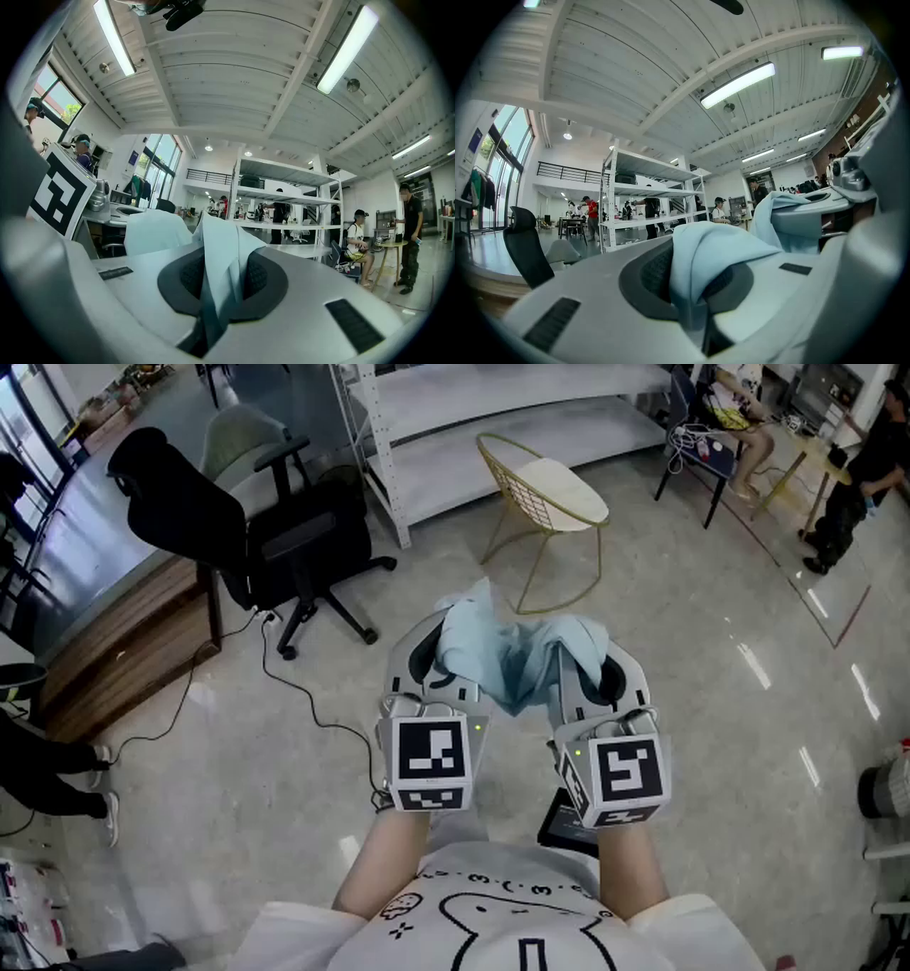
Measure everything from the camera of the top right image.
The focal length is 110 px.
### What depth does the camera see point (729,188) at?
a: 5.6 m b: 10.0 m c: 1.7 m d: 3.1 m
a

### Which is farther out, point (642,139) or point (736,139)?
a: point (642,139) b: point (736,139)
b

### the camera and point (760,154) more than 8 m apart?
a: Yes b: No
b

